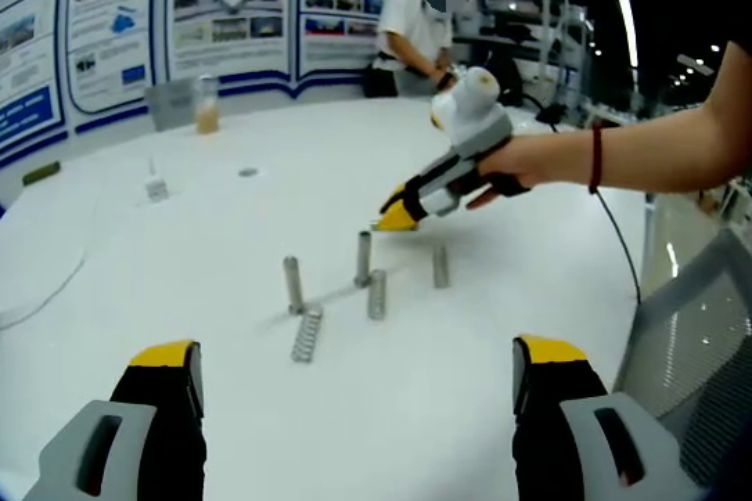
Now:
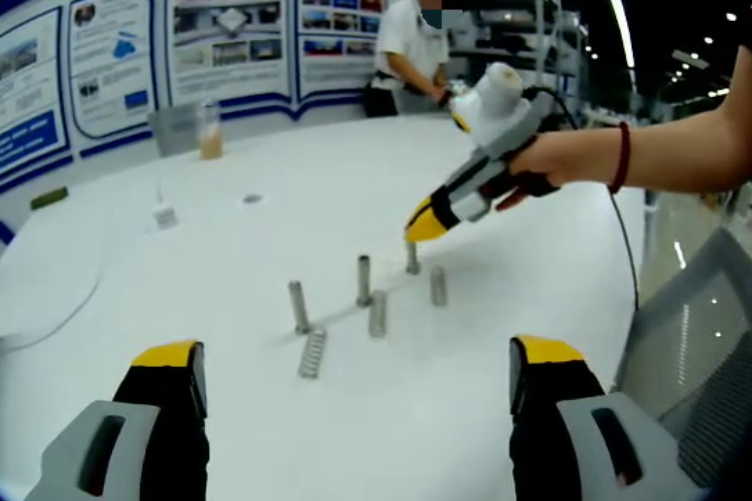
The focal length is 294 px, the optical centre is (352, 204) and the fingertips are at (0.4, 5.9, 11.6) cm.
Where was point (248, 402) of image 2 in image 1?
[238, 387]
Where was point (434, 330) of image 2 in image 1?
[434, 314]
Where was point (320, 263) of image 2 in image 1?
[316, 238]
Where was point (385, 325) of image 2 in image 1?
[385, 307]
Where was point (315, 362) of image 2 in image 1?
[309, 345]
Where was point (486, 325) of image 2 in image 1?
[488, 313]
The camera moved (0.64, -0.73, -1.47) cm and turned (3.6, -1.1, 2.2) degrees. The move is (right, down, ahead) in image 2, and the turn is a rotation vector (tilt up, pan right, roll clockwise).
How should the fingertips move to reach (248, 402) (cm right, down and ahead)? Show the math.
In image 1: (238, 387)
Lens distortion: too large to triangulate
Estimated depth ≈ 18.6 cm
Right of the camera ≈ -8.3 cm
Down from the camera ≈ 15.8 cm
From the fingertips = (right, down, depth) - fingertips = (-8.3, 15.8, 18.6) - (0.4, 5.9, 11.6) = (-8.7, 9.9, 7.0) cm
Between the fingers? no
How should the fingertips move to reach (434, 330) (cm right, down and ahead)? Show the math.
In image 1: (434, 314)
Lens distortion: small
Corrected for the turn = (434, 314) rotated by (-3.6, 1.1, -2.2) degrees = (447, 333)
Parallax in x = 447 - 434 = 13 px
Pixels from centre = 447 - 352 = 95 px
Depth = (focal length * move right - pixels from centre * move ahead) / parallax = (294 * 0.64 - 95 * (-1.47)) / 13 = (188.16 - (-139.65)) / 13 = 327.81 / 13 = 25.2 cm
Right of the camera ≈ 7.7 cm
Down from the camera ≈ 11.8 cm
From the fingertips = (right, down, depth) - fingertips = (7.7, 11.8, 25.2) - (0.4, 5.9, 11.6) = (7.3, 5.9, 13.6) cm
Between the fingers? no
